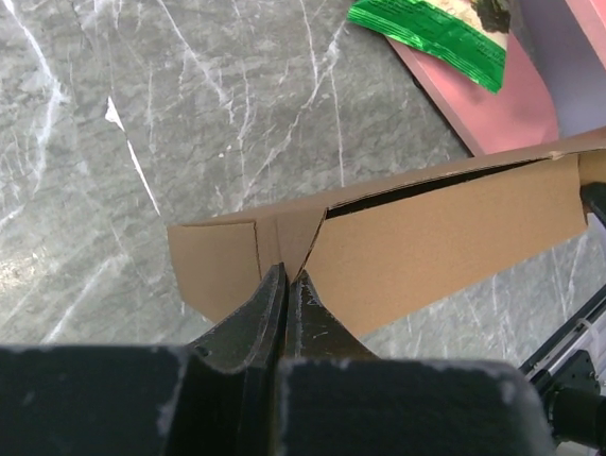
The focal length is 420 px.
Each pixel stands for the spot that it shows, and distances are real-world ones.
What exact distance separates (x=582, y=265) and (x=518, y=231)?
1.494 feet

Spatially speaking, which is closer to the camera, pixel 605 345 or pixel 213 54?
pixel 213 54

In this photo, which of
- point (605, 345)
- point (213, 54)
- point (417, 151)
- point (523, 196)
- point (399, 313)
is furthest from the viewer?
point (605, 345)

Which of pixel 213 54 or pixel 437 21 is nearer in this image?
pixel 213 54

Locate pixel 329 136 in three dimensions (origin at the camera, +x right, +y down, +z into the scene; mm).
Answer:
(27, -93, 421)

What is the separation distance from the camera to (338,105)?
16.94 inches

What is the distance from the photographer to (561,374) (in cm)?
54.3

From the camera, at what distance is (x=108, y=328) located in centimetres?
31.0

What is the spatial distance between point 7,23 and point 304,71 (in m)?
0.244

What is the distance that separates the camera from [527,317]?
0.535 m

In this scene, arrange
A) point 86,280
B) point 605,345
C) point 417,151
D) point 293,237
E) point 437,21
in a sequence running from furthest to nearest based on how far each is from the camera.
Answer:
point 605,345, point 417,151, point 437,21, point 86,280, point 293,237

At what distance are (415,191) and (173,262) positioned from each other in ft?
0.659

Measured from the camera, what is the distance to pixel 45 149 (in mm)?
303

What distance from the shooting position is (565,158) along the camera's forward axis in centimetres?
28.7

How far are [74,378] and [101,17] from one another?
37.7 centimetres

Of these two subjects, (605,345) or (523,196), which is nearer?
(523,196)

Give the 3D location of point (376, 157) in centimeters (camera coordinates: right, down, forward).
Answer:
(7.9, -7.5, 44.5)

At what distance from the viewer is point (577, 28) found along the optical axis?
23.11 inches

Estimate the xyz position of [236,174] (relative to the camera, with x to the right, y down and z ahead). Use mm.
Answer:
(-59, -47, 370)

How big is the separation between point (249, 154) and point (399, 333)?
23.8 cm

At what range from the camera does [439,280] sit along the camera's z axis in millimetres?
214

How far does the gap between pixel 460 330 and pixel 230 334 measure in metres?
0.447

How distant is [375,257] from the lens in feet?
0.632
